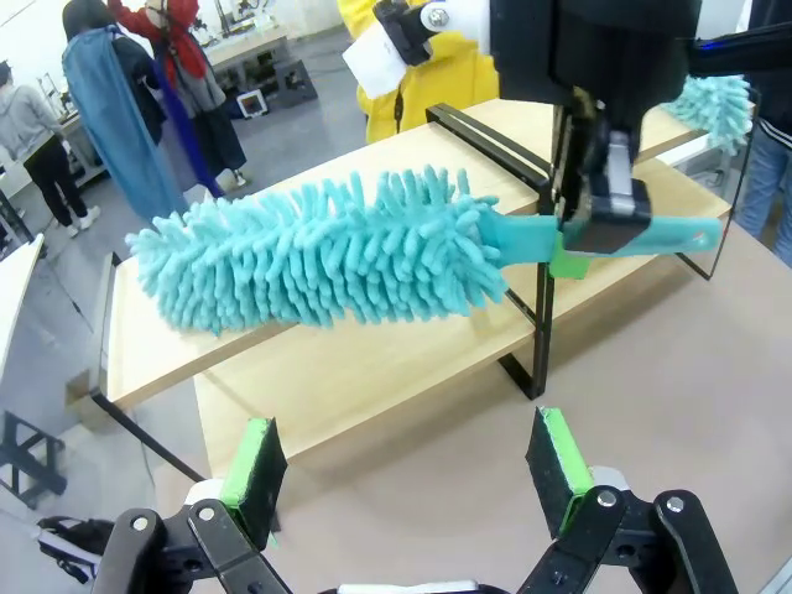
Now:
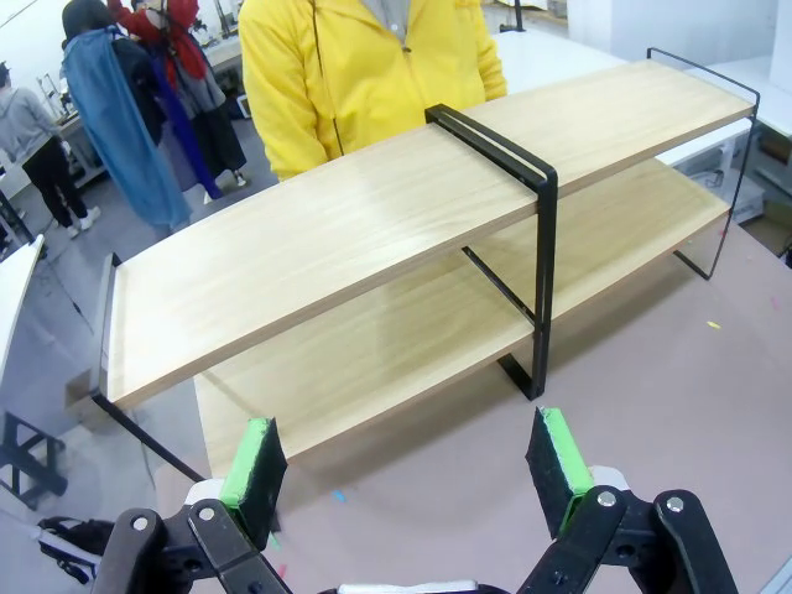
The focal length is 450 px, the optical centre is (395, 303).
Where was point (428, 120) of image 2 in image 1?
[429, 119]
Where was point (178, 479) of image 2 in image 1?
[178, 479]
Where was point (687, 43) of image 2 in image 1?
hidden
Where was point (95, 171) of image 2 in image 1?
[95, 170]
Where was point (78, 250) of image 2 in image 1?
[78, 249]
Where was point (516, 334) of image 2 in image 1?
[517, 334]
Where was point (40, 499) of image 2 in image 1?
[39, 498]
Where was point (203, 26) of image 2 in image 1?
[203, 26]
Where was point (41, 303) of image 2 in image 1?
[41, 303]
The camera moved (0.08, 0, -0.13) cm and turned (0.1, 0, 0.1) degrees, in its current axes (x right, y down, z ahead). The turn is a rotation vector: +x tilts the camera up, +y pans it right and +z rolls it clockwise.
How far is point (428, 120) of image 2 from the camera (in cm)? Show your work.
In image 1: (429, 119)
Lens distortion: too large to triangulate
Depth by eye ≈ 49.1 cm
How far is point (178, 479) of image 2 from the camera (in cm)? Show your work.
In image 1: (178, 479)
Lens distortion: too large to triangulate
Depth by eye ≈ 58.7 cm
